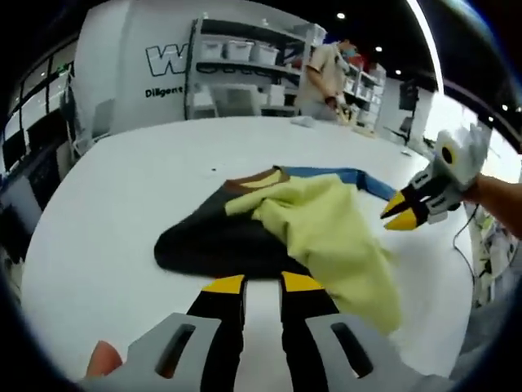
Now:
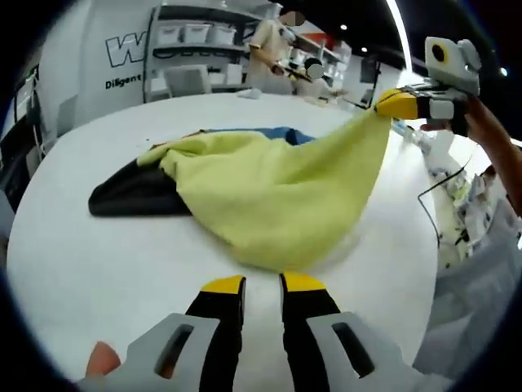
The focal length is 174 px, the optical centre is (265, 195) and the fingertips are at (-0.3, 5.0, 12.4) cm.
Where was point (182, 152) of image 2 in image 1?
[277, 201]
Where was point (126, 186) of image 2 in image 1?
[207, 237]
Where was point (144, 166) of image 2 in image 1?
[234, 215]
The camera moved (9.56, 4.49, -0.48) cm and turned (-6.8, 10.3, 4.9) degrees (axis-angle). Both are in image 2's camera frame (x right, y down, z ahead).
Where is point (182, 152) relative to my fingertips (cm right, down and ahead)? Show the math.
Match in image 1: (277, 201)
Lens distortion: too large to triangulate
Depth ≈ 22.8 cm
Right of the camera ≈ -12.1 cm
Down from the camera ≈ -6.3 cm
Offset = (right, down, depth) - fingertips = (-12.1, -6.3, 22.8) - (-0.3, 5.0, 12.4) = (-11.8, -11.3, 10.4) cm
Between the fingers? no
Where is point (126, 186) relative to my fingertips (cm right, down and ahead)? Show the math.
Match in image 1: (207, 237)
Lens distortion: too large to triangulate
Depth ≈ 17.0 cm
Right of the camera ≈ -17.9 cm
Down from the camera ≈ -1.1 cm
Offset = (right, down, depth) - fingertips = (-17.9, -1.1, 17.0) - (-0.3, 5.0, 12.4) = (-17.6, -6.1, 4.6) cm
Between the fingers? no
